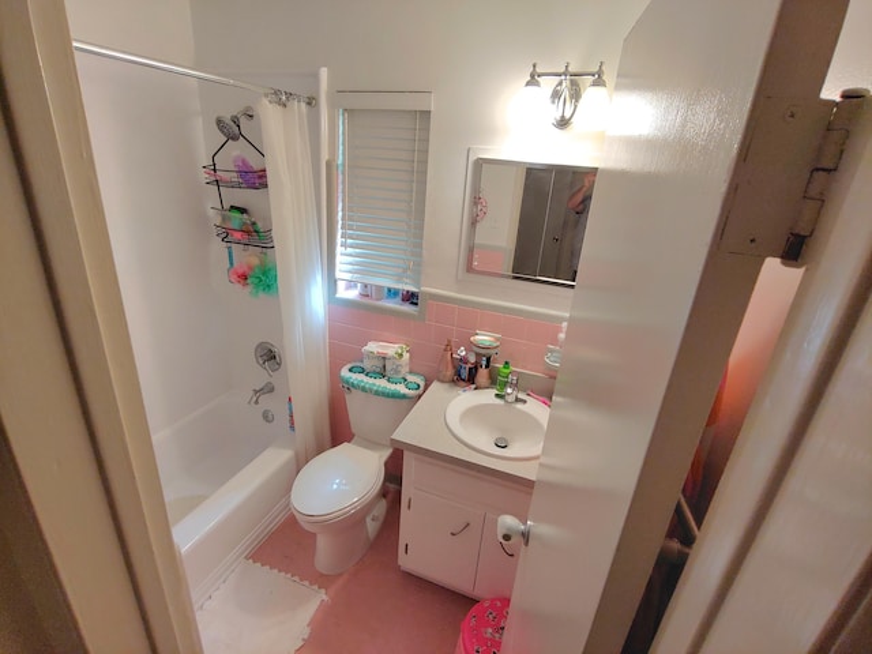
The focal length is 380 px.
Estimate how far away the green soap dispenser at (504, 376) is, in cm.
165.7
